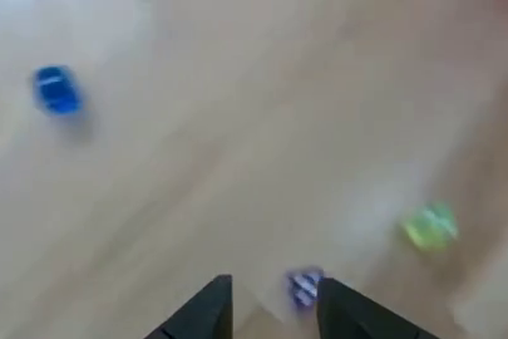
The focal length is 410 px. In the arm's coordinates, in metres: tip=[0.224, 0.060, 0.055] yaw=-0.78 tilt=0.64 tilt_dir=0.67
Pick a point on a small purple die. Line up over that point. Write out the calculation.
Small purple die: pixel (305, 288)
Spot straight below the gripper: (251, 317)
Offset right in the picture ≈ 0.023 m
Offset up in the picture ≈ 0.011 m
Picture right, in the arm's axes = (cos(yaw), sin(yaw)) = (cos(-0.78), sin(-0.78)) = (0.711, -0.703)
Picture up, in the arm's axes = (-sin(yaw), cos(yaw)) = (0.703, 0.711)
Move = offset right · picture right + offset up · picture up = 0.023 · (0.711, -0.703) + 0.011 · (0.703, 0.711) = (0.024, -0.008) m
New position = tip + move = (0.224, 0.060) + (0.024, -0.008) = (0.248, 0.052) m
Distance to move = √(0.024² + (-0.008)²) = 0.025 m
Already lined up (within 0.02 m)? 0.025 ≥ 0.02, so no
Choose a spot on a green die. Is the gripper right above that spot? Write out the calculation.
Green die: pixel (430, 226)
Spot straight below the gripper: (251, 317)
Offset right in the picture ≈ 0.077 m
Offset up in the picture ≈ 0.036 m
Picture right, in the arm's axes = (cos(yaw), sin(yaw)) = (cos(-0.78), sin(-0.78)) = (0.711, -0.703)
Picture up, in the arm's axes = (-sin(yaw), cos(yaw)) = (0.703, 0.711)
Move = offset right · picture right + offset up · picture up = 0.077 · (0.711, -0.703) + 0.036 · (0.703, 0.711) = (0.080, -0.029) m
New position = tip + move = (0.224, 0.060) + (0.080, -0.029) = (0.304, 0.031) m
Distance to move = √(0.080² + (-0.029)²) = 0.085 m
Lined up (within 0.02 m)? 0.085 ≥ 0.02, so no
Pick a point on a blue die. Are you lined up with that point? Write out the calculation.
Blue die: pixel (55, 91)
Spot straight below the gripper: (251, 317)
Offset right in the picture ≈ -0.082 m
Offset up in the picture ≈ 0.092 m
Picture right, in the arm's axes = (cos(yaw), sin(yaw)) = (cos(-0.78), sin(-0.78)) = (0.711, -0.703)
Picture up, in the arm's axes = (-sin(yaw), cos(yaw)) = (0.703, 0.711)
Move = offset right · picture right + offset up · picture up = -0.082 · (0.711, -0.703) + 0.092 · (0.703, 0.711) = (0.006, 0.123) m
New position = tip + move = (0.224, 0.060) + (0.006, 0.123) = (0.230, 0.183) m
Distance to move = √(0.006² + 0.123²) = 0.123 m
Lined up (within 0.02 m)? 0.123 ≥ 0.02, so no
